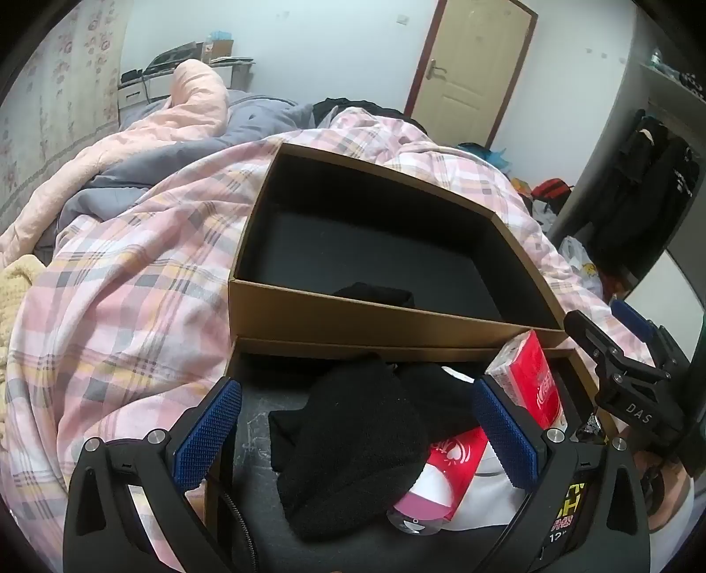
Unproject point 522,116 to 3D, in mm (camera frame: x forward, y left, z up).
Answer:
(1550, -1363, 1490)

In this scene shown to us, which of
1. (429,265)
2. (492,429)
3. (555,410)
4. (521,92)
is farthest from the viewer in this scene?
(521,92)

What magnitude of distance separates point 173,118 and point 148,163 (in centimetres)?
16.3

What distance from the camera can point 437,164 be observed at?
0.414m

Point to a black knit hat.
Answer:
(353, 449)

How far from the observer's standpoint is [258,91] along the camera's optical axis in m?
1.442

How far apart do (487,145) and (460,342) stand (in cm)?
260.3

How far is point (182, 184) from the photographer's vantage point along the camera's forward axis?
0.248m

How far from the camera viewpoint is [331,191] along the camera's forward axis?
12.01 inches

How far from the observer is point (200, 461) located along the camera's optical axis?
66mm

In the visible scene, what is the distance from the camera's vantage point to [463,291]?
329 millimetres

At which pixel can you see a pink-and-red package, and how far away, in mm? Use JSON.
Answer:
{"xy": [441, 475], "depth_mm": 114}

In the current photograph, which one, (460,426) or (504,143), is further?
(504,143)

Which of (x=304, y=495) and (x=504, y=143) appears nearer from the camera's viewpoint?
(x=304, y=495)

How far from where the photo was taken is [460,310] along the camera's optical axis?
0.308 metres

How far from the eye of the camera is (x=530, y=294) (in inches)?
10.92

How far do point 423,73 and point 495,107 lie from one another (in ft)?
2.448

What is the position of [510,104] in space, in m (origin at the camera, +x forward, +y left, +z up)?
(1.639, -1.353, 1.696)

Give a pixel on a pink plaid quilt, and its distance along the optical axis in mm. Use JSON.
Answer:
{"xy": [133, 282], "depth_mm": 135}

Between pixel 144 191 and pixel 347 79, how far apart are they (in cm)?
192.8
